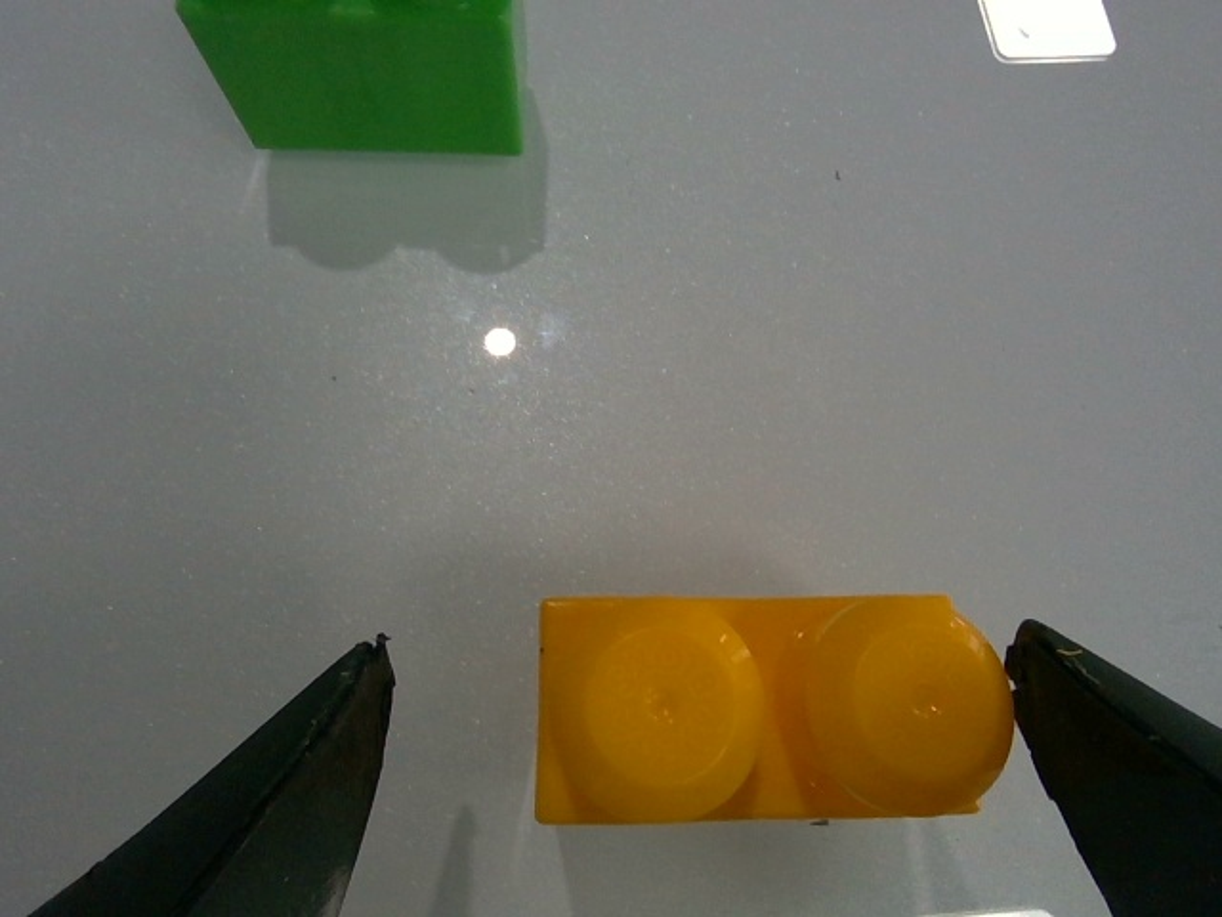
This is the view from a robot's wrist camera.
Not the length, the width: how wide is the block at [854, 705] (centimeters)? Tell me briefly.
About 2.8 centimeters.
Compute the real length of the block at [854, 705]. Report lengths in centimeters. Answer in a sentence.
It measures roughly 5.7 centimeters.
